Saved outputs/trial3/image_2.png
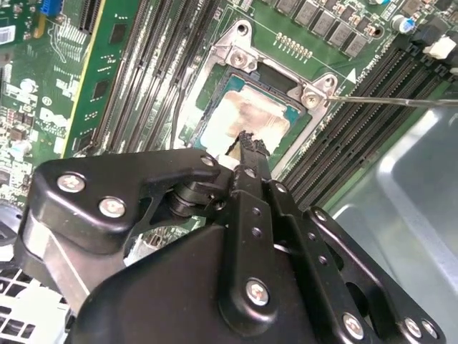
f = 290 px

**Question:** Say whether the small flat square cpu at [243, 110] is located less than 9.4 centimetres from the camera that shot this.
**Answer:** No.

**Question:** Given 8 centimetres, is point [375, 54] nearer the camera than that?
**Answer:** No.

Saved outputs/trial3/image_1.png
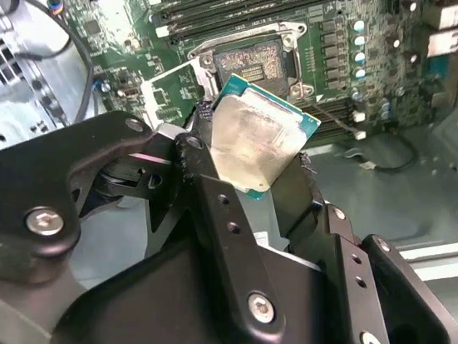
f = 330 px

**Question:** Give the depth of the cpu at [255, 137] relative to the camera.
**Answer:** 14.5 centimetres.

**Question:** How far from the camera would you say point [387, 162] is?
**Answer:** 29.6 centimetres.

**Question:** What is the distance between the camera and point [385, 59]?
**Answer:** 28.5 centimetres.

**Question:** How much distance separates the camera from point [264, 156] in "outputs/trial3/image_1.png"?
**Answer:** 15.1 centimetres.

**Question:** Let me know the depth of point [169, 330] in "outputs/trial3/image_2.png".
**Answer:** 5.2 centimetres.

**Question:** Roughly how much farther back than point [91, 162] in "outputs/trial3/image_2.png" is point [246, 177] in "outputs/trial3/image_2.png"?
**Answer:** 4.1 centimetres.

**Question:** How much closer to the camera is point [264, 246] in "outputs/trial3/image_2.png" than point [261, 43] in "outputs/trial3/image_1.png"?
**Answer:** 19.6 centimetres.

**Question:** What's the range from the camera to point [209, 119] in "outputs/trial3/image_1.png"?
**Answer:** 13.5 centimetres.

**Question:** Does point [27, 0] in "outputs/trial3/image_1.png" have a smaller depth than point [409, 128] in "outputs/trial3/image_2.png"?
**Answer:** No.

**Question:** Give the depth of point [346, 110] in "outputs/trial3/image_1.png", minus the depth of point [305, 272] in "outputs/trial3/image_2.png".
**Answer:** 23.0 centimetres.

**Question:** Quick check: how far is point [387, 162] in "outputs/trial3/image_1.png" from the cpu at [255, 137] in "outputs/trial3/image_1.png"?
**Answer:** 20.0 centimetres.

